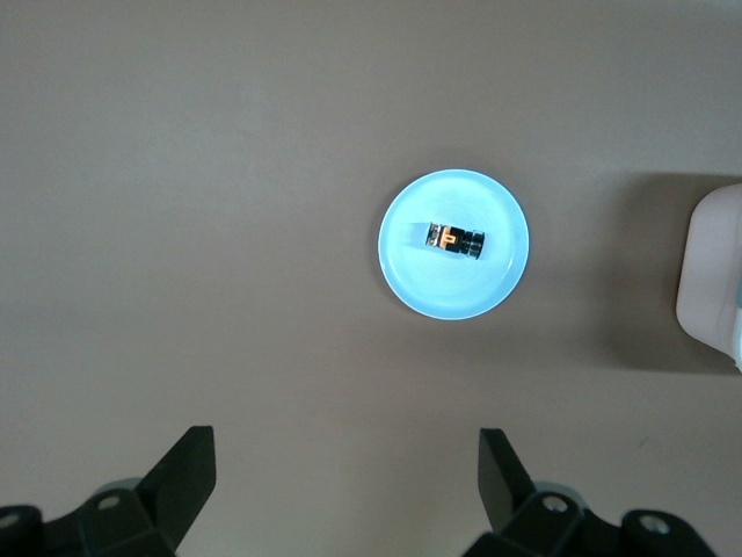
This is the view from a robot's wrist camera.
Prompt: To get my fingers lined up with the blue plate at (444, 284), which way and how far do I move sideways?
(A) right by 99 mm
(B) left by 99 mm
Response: A

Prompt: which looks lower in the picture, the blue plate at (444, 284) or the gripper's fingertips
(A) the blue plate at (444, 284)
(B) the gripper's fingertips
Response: B

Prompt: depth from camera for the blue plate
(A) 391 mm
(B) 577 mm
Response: B

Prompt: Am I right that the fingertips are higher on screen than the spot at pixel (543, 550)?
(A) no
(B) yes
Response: B

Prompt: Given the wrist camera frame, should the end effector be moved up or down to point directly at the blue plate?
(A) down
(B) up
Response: B

